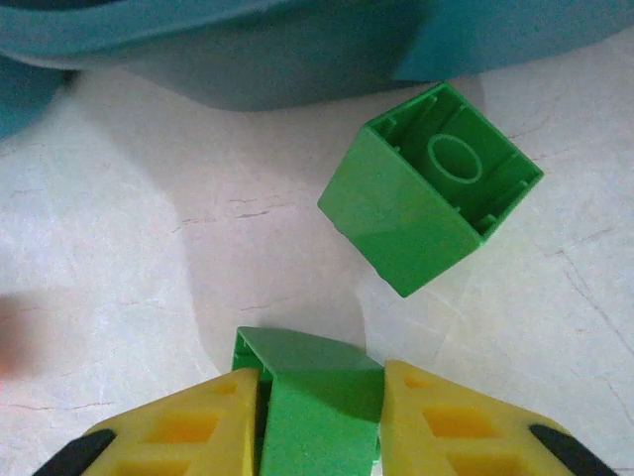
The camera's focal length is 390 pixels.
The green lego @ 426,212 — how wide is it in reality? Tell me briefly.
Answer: Close to 4.0 centimeters.
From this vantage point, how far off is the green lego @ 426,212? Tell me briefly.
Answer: 7.5 centimeters or so.
